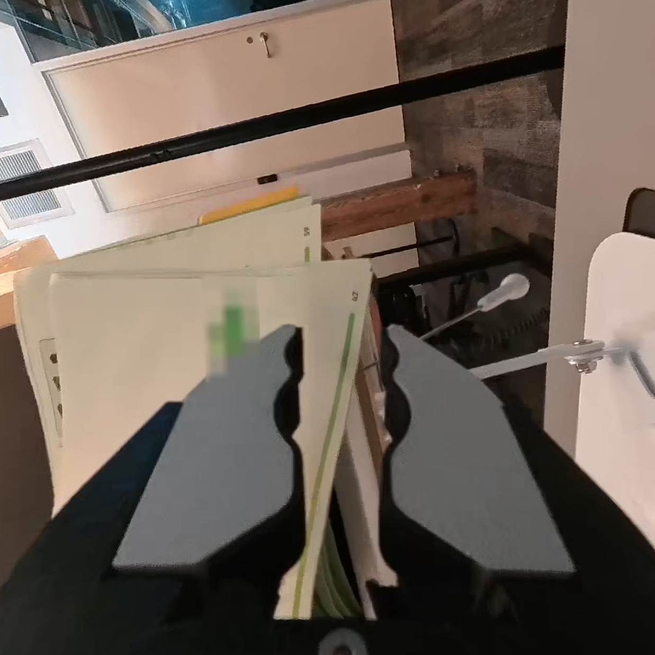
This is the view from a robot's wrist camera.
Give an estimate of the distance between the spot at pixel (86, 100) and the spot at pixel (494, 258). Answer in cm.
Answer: ~302.0cm
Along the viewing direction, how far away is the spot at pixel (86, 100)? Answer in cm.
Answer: Somewhere near 314.9cm.
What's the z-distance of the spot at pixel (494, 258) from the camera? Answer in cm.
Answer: 179.2cm, roughly.
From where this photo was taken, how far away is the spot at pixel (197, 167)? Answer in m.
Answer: Roughly 3.340m.
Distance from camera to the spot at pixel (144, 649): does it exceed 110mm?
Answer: nope
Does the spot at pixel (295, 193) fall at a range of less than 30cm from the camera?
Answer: yep
